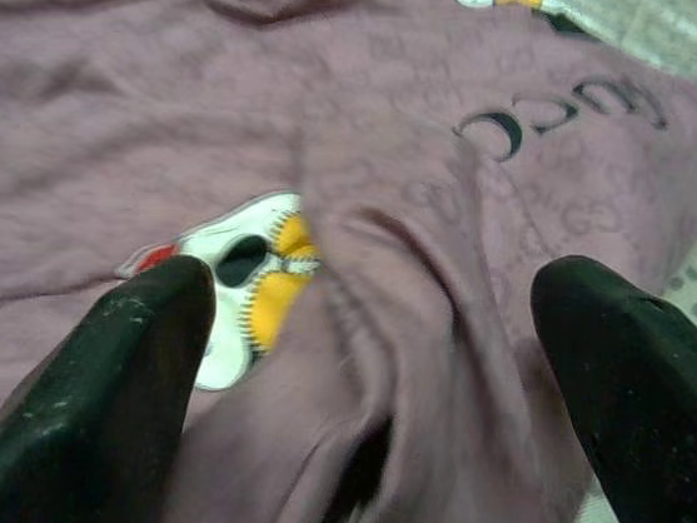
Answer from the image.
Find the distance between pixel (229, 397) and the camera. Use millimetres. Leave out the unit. 98
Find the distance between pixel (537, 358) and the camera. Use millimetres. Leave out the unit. 109
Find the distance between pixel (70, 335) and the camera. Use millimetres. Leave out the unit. 69
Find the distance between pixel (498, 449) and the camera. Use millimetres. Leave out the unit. 93
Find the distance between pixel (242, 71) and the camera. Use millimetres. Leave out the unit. 276
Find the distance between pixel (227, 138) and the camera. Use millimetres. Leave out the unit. 233
